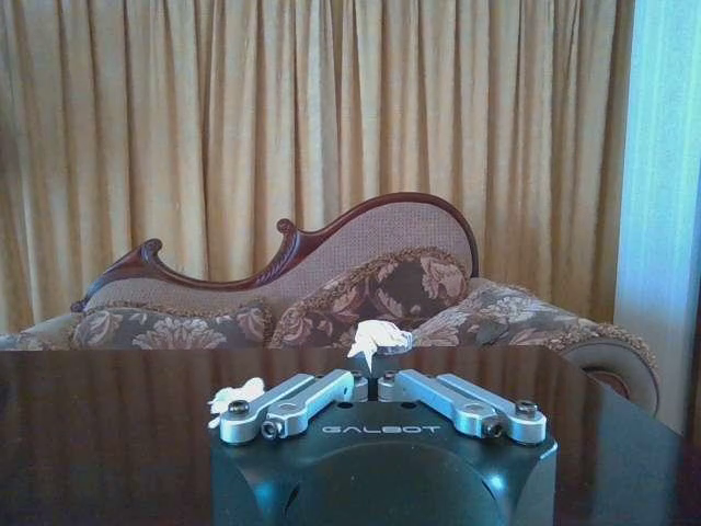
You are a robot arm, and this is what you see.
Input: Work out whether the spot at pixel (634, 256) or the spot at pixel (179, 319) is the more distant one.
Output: The spot at pixel (634, 256).
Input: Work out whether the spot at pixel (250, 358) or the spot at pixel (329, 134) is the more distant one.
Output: The spot at pixel (329, 134).
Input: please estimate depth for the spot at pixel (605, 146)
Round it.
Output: 2.3 m.
